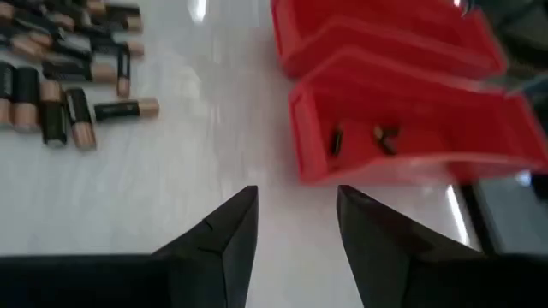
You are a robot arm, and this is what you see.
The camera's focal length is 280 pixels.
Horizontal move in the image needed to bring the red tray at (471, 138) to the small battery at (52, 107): left.
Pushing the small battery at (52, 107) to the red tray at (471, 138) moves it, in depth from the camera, farther
